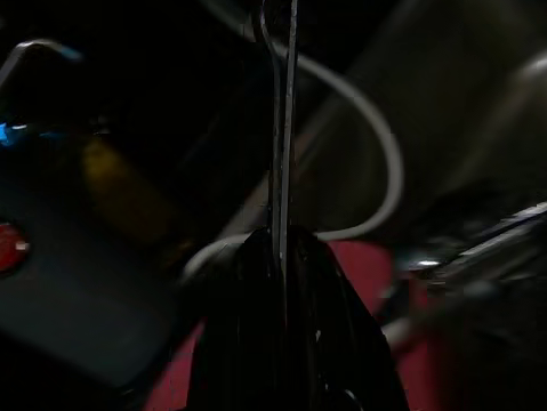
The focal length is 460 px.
How much greater is the camera distance to the spot at pixel (513, 217) than to the spot at pixel (138, 407)? Answer in millimetres.
Answer: 140 mm
How far is the spot at pixel (511, 138) from where the picture was taken? Answer in millimetres.
Answer: 580 mm
Am I right that the spot at pixel (522, 122) is closer to the camera than the spot at pixel (276, 243), or not?
Answer: no
i need the depth for the spot at pixel (319, 112)
Answer in millimetres.
Answer: 540 mm
Please report the distance between the lens and the spot at pixel (80, 162). Answer in millimetres.
Answer: 489 mm
How much distance lies between the spot at pixel (138, 407) and the spot at pixel (319, 112), point to point? Answer in millimetres.
Answer: 363 mm
